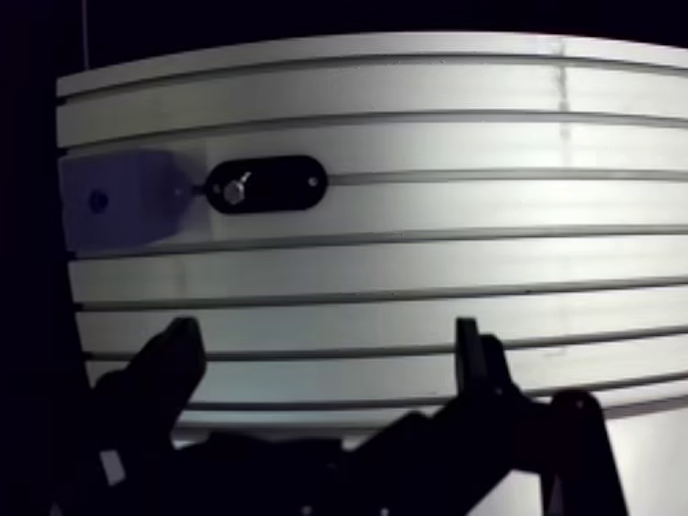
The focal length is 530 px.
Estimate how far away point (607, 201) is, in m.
0.445
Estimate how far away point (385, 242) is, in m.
0.444
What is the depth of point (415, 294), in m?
0.455
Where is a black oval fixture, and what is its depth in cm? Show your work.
Location: (279, 183)
Opposite edges: (264, 158), (267, 212)
Span in the image = sqrt((267 - 264)**2 + (212 - 158)**2) = 54 px
Real span ~ 4.4 cm
Depth = focal length * real span / span in the image = 530 * 4.4 / 54 = 43.2 cm
